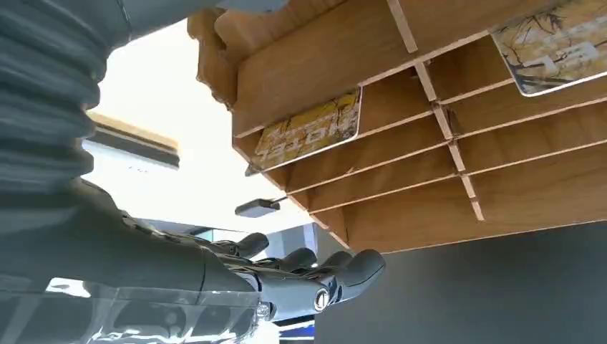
What is the distance between the camera and pixel <465, 135>?
15.0 cm, roughly.
Do you think the box at <400, 215> or the yellow card at <308, 133> is closer to the camera?
Pretty sure it's the yellow card.
which of pixel <244, 150> and pixel <356, 19> does the camera see from farther away
Pixel <244, 150> is more distant.
Relative to the camera, is pixel <251, 87> farther off than pixel <373, 25>? True or false?
True.
Work out which of pixel <529, 197> and pixel <403, 104> is closer to the camera.
Looks like pixel <403, 104>.
How long would a straight line from the yellow card at <308, 133> to pixel <244, 150> be?
Around 5.8 cm.
